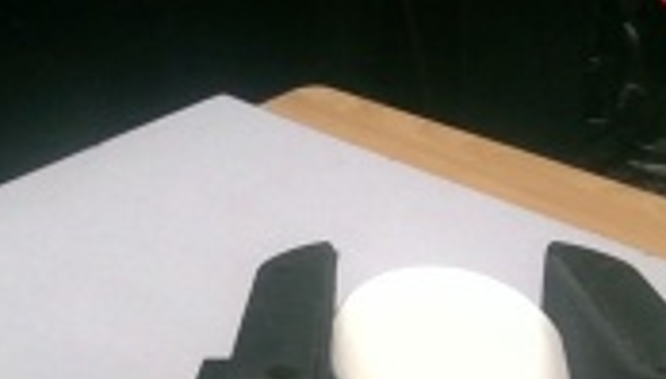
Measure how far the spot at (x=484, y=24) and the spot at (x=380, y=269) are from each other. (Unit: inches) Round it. Approx. 48 inches
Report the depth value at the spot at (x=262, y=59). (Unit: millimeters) Approx. 1466 millimeters
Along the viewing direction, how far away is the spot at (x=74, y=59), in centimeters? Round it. Approx. 110 centimeters
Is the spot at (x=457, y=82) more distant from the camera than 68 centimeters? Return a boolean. True
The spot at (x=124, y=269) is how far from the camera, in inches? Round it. Approx. 20 inches
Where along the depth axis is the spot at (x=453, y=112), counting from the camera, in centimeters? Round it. Approx. 167 centimeters
